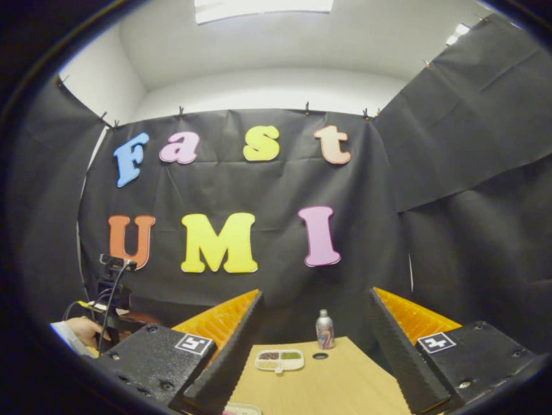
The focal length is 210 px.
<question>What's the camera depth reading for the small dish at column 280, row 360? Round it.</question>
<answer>The image puts the small dish at column 280, row 360 at a depth of 0.51 meters.</answer>
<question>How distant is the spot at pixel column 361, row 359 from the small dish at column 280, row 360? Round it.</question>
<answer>Going straight from the small dish at column 280, row 360 to the spot at pixel column 361, row 359 covers 0.27 meters.</answer>
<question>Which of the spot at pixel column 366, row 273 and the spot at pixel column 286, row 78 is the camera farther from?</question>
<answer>Of the spot at pixel column 366, row 273 and the spot at pixel column 286, row 78, the one sitting further away is the spot at pixel column 286, row 78.</answer>
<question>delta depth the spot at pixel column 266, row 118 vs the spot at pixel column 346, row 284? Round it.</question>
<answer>Behind the spot at pixel column 346, row 284, at a greater camera distance, sits the spot at pixel column 266, row 118, by 0.31 meters.</answer>
